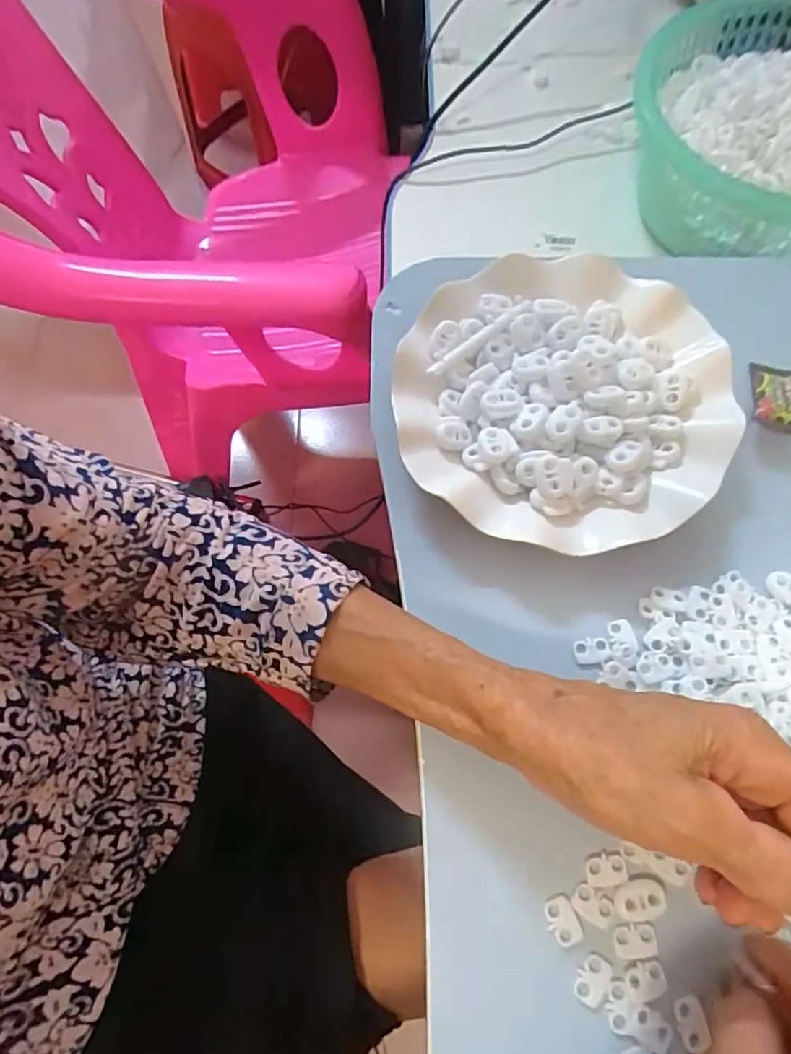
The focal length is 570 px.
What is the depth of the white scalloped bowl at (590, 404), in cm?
31.5
